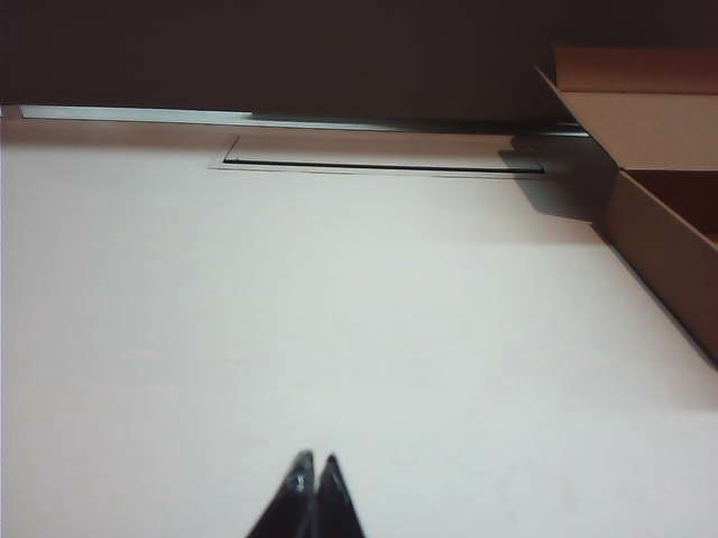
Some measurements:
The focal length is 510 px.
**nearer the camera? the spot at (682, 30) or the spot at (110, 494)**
Of the spot at (682, 30) and the spot at (110, 494), nearest the camera position is the spot at (110, 494).

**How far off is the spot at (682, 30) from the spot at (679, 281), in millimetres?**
Between the spot at (679, 281) and the spot at (682, 30), the distance is 427 mm.

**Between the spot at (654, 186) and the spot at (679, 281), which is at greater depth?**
Of the two, the spot at (654, 186) and the spot at (679, 281), the farther is the spot at (654, 186).

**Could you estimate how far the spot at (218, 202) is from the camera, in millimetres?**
The depth of the spot at (218, 202) is 505 mm.

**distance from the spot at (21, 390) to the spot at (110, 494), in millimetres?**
The distance from the spot at (21, 390) to the spot at (110, 494) is 101 mm.

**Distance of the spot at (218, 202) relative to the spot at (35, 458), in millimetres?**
The distance from the spot at (35, 458) to the spot at (218, 202) is 297 mm.

